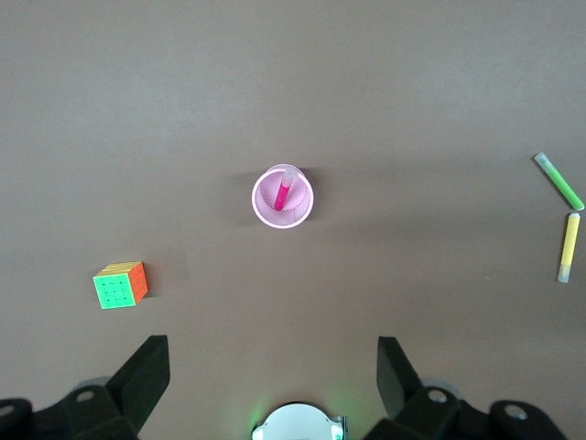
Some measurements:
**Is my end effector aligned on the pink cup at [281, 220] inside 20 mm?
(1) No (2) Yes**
1

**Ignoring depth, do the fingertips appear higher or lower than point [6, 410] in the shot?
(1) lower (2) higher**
2

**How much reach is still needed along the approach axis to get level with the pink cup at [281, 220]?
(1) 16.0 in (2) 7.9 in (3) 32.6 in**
1

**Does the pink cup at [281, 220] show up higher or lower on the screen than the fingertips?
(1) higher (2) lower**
1

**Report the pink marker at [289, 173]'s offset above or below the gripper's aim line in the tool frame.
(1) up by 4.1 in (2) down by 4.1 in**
1

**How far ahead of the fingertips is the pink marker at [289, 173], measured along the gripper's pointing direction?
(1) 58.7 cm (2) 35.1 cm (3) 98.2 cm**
2

